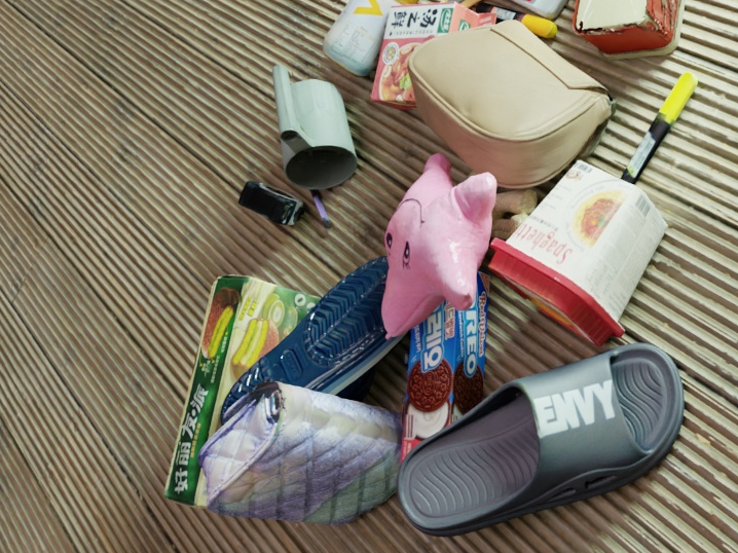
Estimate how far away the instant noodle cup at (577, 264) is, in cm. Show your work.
Edge pixels: (491, 249), (623, 328)
Physical size ~ 13.4 cm
Size in the image = sqrt((623 - 491)**2 + (328 - 249)**2) = 154 px
Focal length ~ 940 px
Distance from the camera = focal length * physical size / size in the image = 940 * 13.4 / 154 = 81.8 cm
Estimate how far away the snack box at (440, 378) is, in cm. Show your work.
Edge pixels: (482, 273), (401, 459)
Physical size ~ 19.4 cm
Size in the image = sqrt((482 - 401)**2 + (459 - 273)**2) = 203 px
Distance from the camera = focal length * physical size / size in the image = 940 * 19.4 / 203 = 89.8 cm
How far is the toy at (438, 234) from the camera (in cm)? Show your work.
Edge pixels: (441, 154), (394, 337)
Physical size ~ 17.1 cm
Size in the image = sqrt((441 - 394)**2 + (337 - 154)**2) = 189 px
Distance from the camera = focal length * physical size / size in the image = 940 * 17.1 / 189 = 85.0 cm
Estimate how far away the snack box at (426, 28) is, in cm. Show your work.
Edge pixels: (385, 22), (495, 22)
Physical size ~ 12.1 cm
Size in the image = 495 - 385 = 110 px
Distance from the camera = focal length * physical size / size in the image = 940 * 12.1 / 110 = 103.4 cm
